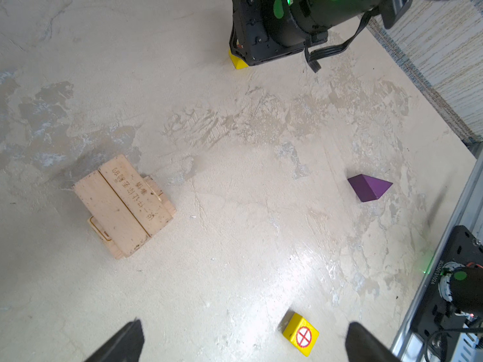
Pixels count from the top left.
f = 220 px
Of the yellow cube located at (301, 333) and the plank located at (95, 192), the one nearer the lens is the plank.
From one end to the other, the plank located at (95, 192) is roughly 7 centimetres.
